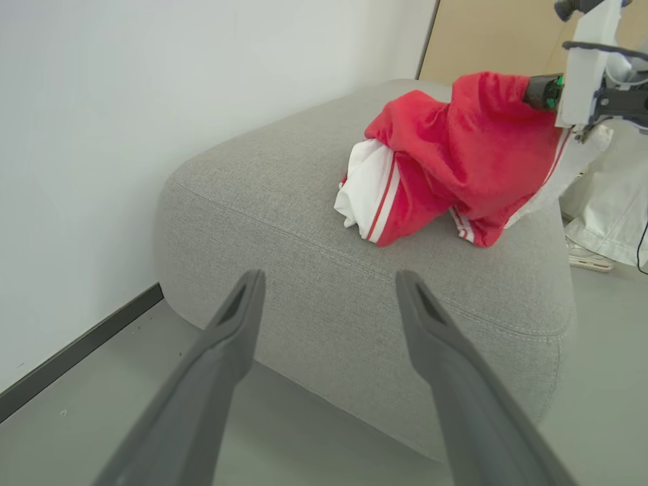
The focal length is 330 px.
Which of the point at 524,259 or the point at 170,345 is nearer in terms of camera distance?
the point at 524,259

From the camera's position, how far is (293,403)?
1.765ft

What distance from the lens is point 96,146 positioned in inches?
16.70

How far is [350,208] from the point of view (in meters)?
0.335

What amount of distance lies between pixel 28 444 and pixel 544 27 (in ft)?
5.681

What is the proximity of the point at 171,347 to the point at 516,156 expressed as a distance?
58.9cm

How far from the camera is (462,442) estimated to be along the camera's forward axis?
6.2 centimetres

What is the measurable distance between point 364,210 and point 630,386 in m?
0.736

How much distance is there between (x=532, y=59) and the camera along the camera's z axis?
3.826 ft

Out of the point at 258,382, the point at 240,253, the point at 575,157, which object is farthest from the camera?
the point at 258,382

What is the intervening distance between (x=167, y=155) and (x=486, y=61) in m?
1.284

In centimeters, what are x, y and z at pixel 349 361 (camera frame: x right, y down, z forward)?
(2.8, 13.1, 36.8)

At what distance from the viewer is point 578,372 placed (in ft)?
2.090

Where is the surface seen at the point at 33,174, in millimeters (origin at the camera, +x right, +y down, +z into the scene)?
(-338, -79, 375)

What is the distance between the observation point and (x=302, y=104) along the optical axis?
2.611 ft

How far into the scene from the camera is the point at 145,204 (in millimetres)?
537

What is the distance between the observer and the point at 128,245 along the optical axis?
1.780 feet

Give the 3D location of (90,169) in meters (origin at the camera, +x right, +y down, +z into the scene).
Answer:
(-0.309, -0.098, 0.431)

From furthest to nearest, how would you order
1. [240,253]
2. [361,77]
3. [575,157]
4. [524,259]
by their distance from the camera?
1. [361,77]
2. [240,253]
3. [524,259]
4. [575,157]

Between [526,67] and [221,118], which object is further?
[526,67]

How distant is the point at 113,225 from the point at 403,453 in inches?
22.02

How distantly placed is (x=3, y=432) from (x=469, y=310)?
2.043 ft

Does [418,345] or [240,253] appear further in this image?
[240,253]
